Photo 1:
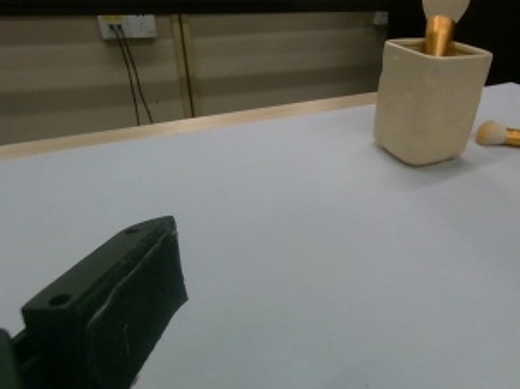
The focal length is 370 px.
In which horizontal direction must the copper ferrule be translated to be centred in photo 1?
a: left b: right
a: left
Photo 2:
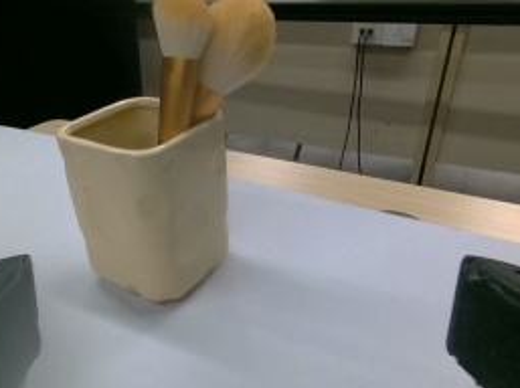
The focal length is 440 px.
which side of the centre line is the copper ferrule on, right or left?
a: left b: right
a: left
